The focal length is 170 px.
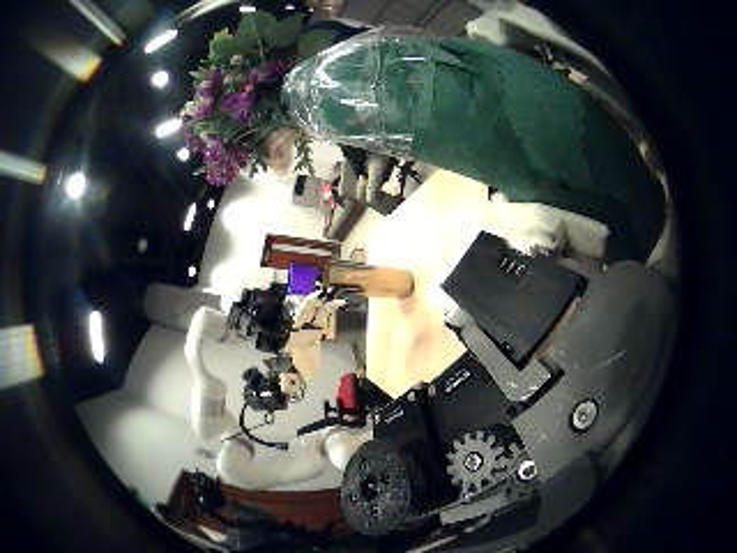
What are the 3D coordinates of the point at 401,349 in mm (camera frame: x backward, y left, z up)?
(-577, -142, -267)

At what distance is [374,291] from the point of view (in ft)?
1.763

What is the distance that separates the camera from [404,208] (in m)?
0.691

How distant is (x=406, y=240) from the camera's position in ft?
2.137

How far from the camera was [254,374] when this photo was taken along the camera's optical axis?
25.0 centimetres

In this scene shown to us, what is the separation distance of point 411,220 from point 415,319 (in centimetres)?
35.9

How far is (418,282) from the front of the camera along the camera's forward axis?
559mm

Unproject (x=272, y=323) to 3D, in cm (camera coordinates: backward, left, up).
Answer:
(-29.6, 16.1, -9.4)

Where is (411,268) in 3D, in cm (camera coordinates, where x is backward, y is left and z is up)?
(-60.4, -17.4, 1.4)

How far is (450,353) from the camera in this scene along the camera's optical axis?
0.387 m

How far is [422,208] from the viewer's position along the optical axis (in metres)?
0.575

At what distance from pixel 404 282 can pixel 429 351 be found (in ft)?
0.738

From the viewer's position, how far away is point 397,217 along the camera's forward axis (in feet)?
2.425

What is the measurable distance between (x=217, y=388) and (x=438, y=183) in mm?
775

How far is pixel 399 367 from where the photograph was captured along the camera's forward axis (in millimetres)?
567

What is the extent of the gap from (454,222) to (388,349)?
0.511 m
